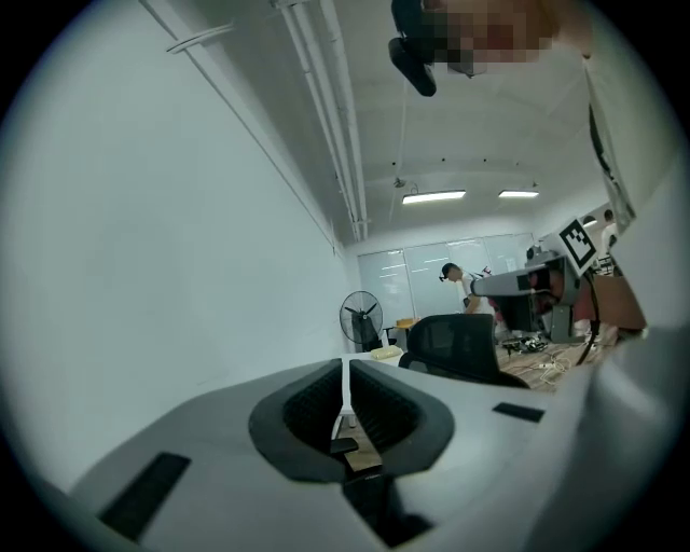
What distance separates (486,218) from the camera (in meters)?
3.44

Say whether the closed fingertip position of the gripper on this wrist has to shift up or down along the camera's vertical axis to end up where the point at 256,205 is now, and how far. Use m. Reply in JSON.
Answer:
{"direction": "up", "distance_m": 0.402}

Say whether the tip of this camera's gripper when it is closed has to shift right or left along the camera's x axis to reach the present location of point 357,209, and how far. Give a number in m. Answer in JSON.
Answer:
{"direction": "right", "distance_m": 0.214}

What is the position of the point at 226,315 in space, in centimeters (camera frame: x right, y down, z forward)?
(-38.6, 12.8, 45.9)

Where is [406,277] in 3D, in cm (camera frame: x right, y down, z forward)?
(142.4, 2.8, 357.5)

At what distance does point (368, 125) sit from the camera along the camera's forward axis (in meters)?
2.00

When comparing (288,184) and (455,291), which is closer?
(288,184)

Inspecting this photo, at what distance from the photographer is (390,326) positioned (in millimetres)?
3475

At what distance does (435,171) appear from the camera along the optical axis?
2.77 meters

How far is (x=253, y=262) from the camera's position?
0.65 m

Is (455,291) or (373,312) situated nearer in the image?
(373,312)

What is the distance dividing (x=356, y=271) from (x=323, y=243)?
1.86 metres

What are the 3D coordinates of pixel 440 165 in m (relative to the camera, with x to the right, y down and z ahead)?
(2.040, -2.367, 2.777)

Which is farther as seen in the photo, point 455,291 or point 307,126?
point 455,291

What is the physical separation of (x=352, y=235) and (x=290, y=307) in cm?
324.2

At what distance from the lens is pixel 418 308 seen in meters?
3.43

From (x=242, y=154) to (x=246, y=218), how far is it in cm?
33.1

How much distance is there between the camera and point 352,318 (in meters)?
2.51

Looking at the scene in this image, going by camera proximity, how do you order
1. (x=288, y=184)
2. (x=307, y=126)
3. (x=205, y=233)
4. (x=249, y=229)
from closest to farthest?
(x=205, y=233), (x=249, y=229), (x=288, y=184), (x=307, y=126)

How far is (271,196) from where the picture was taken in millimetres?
856

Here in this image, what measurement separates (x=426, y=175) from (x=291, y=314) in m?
3.58

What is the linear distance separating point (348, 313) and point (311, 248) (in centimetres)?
134.7

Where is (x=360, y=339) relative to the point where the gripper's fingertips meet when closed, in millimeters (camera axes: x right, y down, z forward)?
(244, 933, 2343)

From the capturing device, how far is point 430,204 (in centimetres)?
369.4

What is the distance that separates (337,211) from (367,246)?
106.5 cm

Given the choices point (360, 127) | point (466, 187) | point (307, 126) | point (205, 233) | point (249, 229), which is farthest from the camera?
point (466, 187)

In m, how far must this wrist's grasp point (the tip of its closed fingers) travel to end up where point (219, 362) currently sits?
0.51
